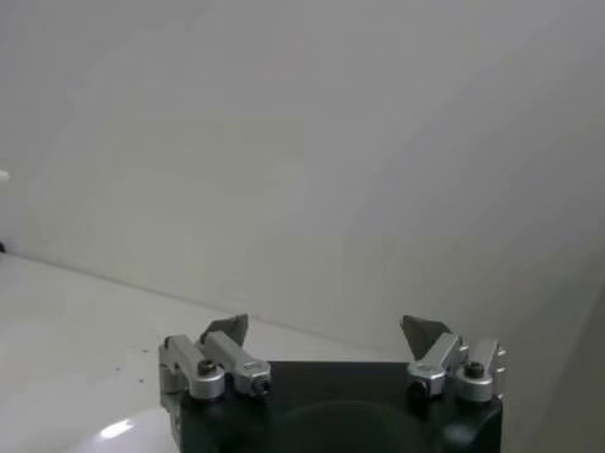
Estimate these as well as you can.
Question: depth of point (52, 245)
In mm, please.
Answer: Roughly 622 mm.

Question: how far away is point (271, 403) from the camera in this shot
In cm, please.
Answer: Roughly 13.9 cm.

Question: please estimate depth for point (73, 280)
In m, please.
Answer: Roughly 0.596 m.

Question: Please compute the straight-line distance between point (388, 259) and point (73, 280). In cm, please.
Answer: Roughly 46.3 cm.

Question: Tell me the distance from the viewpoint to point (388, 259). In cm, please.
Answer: Roughly 57.2 cm.

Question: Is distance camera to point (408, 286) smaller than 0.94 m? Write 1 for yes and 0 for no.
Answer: 1

